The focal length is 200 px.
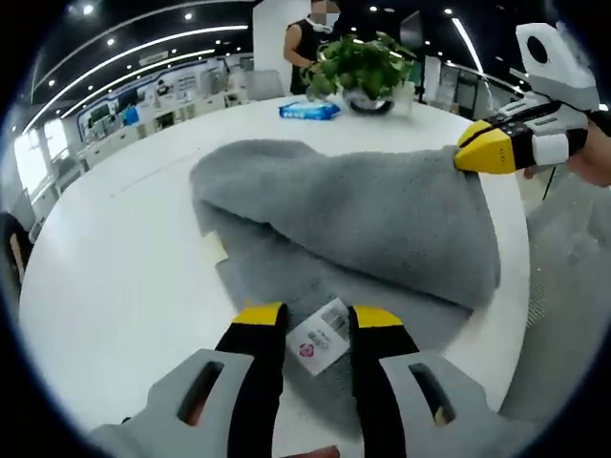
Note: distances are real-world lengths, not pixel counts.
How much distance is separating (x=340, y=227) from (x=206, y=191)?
155mm

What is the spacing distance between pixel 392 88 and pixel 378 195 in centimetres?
60.5

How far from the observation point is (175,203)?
0.22m

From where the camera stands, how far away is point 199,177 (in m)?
0.23

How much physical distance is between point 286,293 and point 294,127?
429 mm

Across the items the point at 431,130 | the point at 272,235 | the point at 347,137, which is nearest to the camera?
the point at 272,235

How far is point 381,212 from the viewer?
13.1cm

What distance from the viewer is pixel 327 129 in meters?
0.45

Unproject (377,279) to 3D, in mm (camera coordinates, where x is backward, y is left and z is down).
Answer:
(-137, -47, 42)

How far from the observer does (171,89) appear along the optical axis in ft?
11.52

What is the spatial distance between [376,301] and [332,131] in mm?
403

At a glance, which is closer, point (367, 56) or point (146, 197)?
point (146, 197)

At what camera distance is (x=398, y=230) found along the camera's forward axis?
0.12 metres

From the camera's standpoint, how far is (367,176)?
14.2cm

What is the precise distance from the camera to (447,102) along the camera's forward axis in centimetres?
427.0

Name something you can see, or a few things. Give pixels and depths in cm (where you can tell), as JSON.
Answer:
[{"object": "white table", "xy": [105, 277]}, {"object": "grey towel", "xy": [382, 215], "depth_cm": 13.0}, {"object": "white care label", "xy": [320, 341], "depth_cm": 10.6}]

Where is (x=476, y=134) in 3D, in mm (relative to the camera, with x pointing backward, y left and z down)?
(-106, -125, -67)

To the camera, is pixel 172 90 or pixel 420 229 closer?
pixel 420 229
